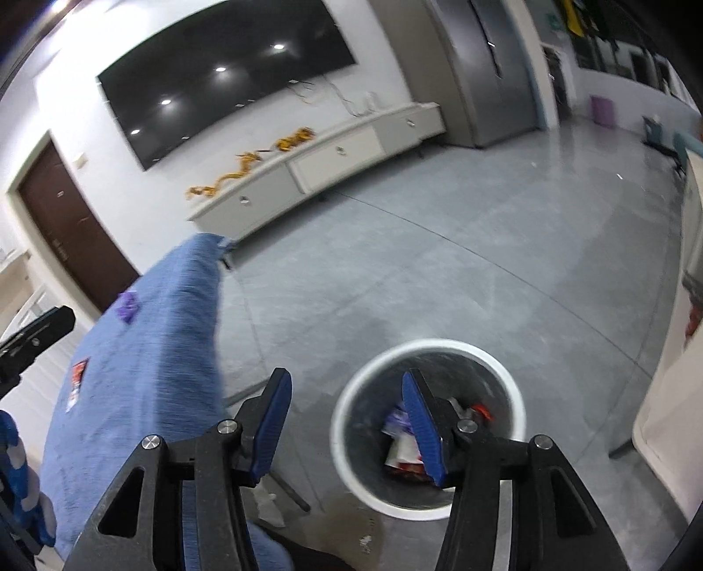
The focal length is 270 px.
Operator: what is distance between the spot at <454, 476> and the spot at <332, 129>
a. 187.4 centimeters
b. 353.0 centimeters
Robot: a.
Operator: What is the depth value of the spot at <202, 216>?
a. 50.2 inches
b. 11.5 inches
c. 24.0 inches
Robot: a.
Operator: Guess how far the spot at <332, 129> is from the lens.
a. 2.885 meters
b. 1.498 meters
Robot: b.
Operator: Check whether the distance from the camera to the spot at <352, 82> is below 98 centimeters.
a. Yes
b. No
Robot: b.
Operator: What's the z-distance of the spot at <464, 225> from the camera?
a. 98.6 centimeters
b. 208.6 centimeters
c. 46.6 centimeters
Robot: a.
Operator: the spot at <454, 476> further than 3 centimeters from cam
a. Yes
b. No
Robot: a.
